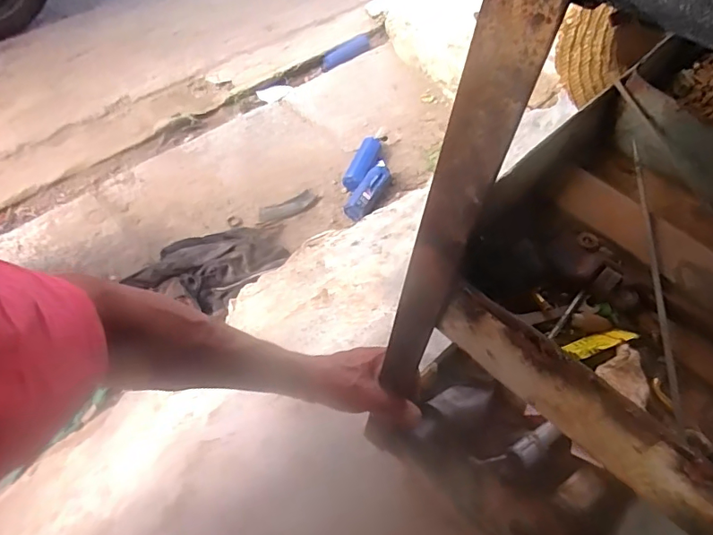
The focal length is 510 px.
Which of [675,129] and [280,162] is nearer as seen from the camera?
[675,129]

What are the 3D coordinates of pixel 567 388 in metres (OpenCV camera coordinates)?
(0.145, 0.083, 0.345)

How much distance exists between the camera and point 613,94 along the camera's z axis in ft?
1.733

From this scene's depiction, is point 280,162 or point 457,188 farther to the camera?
point 280,162

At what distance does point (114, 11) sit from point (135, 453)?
68.22 inches

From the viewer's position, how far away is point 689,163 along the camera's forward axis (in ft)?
1.666

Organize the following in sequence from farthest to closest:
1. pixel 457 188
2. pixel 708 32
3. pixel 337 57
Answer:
pixel 337 57 → pixel 457 188 → pixel 708 32

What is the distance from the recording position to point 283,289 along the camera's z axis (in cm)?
106.0

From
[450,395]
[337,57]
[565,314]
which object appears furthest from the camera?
[337,57]

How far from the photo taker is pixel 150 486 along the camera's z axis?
80.7cm

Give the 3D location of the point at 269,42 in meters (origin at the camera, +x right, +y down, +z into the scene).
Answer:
(-0.317, -0.818, 1.852)

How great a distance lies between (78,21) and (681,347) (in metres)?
2.162

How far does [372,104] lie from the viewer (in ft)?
5.653

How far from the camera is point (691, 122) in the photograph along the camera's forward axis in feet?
1.600

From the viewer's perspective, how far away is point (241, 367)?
503 millimetres

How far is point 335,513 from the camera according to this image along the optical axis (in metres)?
0.744

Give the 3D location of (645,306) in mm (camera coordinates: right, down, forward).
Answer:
(247, 34, 430)

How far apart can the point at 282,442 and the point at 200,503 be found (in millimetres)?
149

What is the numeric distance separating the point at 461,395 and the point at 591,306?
329mm

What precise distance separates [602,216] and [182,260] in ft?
3.309

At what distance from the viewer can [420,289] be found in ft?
1.282

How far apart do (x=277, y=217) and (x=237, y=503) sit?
2.721ft
